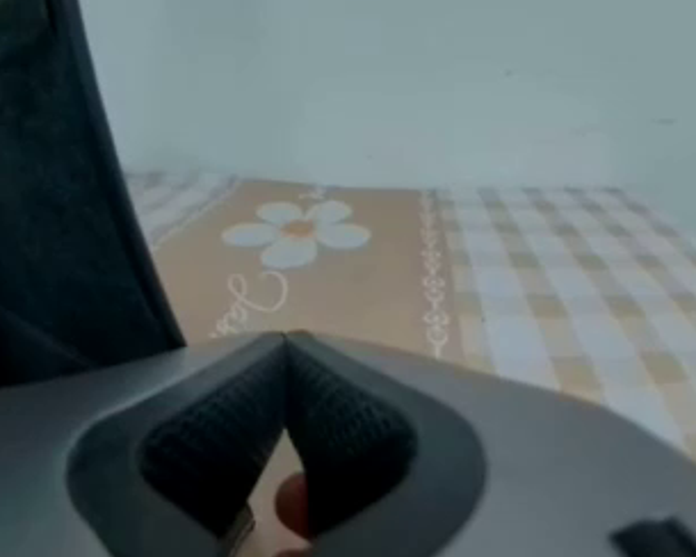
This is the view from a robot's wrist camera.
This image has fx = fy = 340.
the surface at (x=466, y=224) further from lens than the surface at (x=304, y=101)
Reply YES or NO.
NO.
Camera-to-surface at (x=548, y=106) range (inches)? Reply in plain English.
From the lens, the surface at (x=548, y=106) is about 17.8 inches away.
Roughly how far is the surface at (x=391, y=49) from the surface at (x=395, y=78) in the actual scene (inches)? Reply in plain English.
The distance separating the surface at (x=391, y=49) and the surface at (x=395, y=78) is roughly 1.8 inches.
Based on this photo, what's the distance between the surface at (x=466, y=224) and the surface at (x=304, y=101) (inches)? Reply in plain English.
The distance from the surface at (x=466, y=224) to the surface at (x=304, y=101) is 12.2 inches.
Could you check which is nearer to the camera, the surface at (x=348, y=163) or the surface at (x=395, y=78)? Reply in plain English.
Looking at the surface at (x=348, y=163) and the surface at (x=395, y=78), what sits nearer the lens is the surface at (x=395, y=78).
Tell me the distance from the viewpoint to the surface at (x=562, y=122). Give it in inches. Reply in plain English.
Along the camera's viewing axis, the surface at (x=562, y=122) is 18.2 inches out.
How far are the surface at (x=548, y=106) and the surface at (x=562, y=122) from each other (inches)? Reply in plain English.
Taking depth into account, the surface at (x=548, y=106) and the surface at (x=562, y=122) are 1.4 inches apart.
